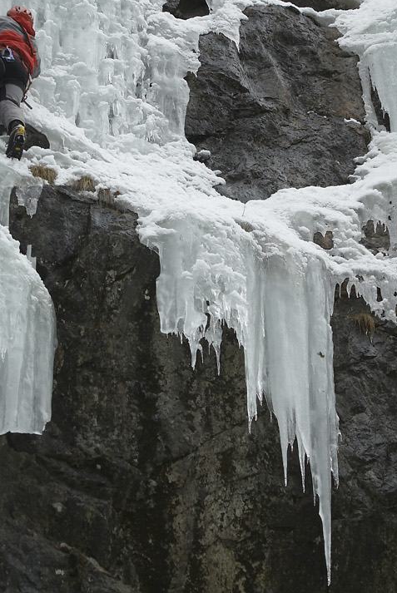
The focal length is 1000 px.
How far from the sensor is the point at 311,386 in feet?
18.5

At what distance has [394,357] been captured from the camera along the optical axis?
5.99 meters

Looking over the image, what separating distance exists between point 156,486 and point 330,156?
9.69ft

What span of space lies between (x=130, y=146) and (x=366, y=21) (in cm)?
253

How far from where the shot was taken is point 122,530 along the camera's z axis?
5.20m

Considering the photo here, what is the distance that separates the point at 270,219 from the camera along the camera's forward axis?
6.20 metres

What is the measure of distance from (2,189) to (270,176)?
6.87 feet

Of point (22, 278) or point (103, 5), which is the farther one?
point (103, 5)

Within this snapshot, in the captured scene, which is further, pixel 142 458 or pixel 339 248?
pixel 339 248

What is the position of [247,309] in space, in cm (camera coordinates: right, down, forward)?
(27, 7, 562)

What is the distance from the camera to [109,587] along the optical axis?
502 centimetres

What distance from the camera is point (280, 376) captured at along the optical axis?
18.3ft

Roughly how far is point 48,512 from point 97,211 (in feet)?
5.66

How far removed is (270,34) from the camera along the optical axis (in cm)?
774

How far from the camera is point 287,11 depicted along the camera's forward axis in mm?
7937

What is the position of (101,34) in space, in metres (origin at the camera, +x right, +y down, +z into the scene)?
(-0.66, -1.80, 6.83)

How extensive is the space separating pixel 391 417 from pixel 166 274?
1.54 metres

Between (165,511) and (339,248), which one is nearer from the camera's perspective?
(165,511)

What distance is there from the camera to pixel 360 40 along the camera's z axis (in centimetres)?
774

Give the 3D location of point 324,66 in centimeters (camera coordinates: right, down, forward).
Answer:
(97, -177, 768)

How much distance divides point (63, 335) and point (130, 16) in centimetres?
280
